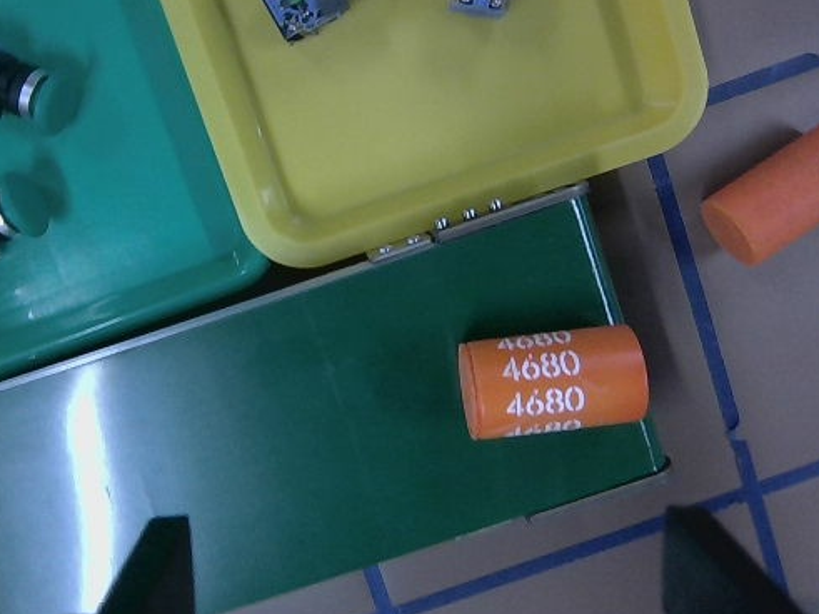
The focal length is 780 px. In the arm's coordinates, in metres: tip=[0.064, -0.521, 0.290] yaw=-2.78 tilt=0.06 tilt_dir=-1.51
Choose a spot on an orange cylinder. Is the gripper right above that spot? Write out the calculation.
Orange cylinder: at (534, 382)
Spot straight below the gripper: (383, 341)
Gap right in the image ~ 0.069 m
Gap up in the image ~ -0.016 m
Image right, in the arm's axes = (cos(yaw), sin(yaw)) = (cos(-2.78), sin(-2.78)) = (-0.935, -0.354)
Image up, in the arm's axes = (-sin(yaw), cos(yaw)) = (0.354, -0.935)
Move = gap right * image right + gap up * image up = 0.069 * (-0.935, -0.354) + (-0.016) * (0.354, -0.935) = (-0.070, -0.009) m
New position = tip + move = (0.064, -0.521) + (-0.070, -0.009) = (-0.006, -0.530) m
Distance to move = sqrt((-0.070)**2 + (-0.009)**2) = 0.071 m
Lined up (within 0.02 m)? 0.071 >= 0.02, so no
